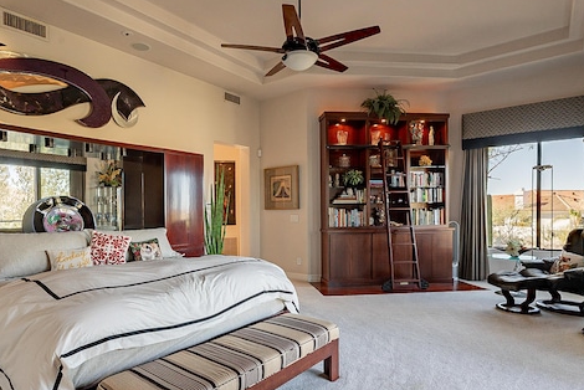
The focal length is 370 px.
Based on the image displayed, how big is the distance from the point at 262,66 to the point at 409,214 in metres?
3.22

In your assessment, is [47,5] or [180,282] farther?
[47,5]

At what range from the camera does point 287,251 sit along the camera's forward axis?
6297mm

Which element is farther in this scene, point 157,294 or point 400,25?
point 400,25

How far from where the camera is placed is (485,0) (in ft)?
14.4

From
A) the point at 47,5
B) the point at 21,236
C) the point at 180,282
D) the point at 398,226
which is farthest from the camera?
the point at 398,226

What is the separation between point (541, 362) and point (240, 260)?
250cm

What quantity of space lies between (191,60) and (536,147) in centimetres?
529

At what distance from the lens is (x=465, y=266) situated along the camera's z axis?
6235 millimetres

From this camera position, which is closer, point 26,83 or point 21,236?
point 21,236

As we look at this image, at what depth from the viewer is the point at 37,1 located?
3424 millimetres

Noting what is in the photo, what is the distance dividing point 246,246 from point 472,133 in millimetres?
4168

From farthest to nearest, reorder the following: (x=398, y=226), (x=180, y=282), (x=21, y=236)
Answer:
(x=398, y=226)
(x=21, y=236)
(x=180, y=282)

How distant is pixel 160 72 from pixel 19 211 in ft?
8.54

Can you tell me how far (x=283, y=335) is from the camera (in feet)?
7.23

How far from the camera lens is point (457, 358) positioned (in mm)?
2902

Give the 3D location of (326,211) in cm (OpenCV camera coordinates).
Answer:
(52, 28, 587)

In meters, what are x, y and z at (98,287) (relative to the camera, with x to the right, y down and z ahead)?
(-1.21, 0.58, 2.16)

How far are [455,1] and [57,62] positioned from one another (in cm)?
437

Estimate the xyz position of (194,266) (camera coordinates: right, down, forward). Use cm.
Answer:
(-79, 58, 286)

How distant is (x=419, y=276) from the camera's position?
5.59 metres

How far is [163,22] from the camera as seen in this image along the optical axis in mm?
4283

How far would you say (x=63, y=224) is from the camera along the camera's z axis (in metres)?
3.59
